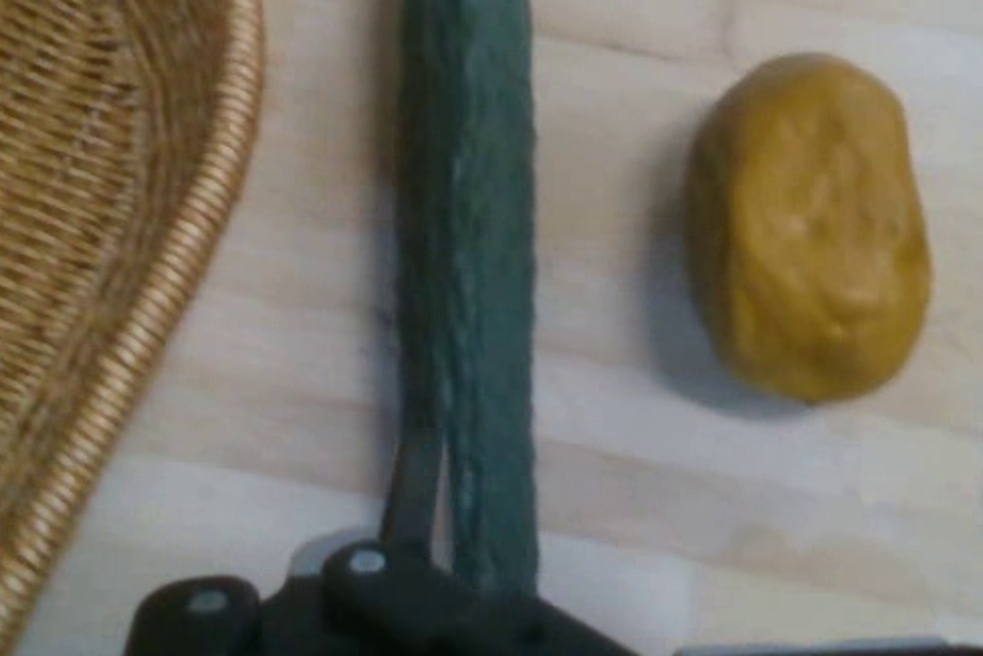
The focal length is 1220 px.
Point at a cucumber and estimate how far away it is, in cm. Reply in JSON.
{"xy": [465, 170], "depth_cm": 32.2}
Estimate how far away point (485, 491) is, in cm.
30.0
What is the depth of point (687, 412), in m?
0.339
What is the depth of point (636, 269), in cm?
34.9
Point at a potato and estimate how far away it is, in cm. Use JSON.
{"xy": [810, 227], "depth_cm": 30.6}
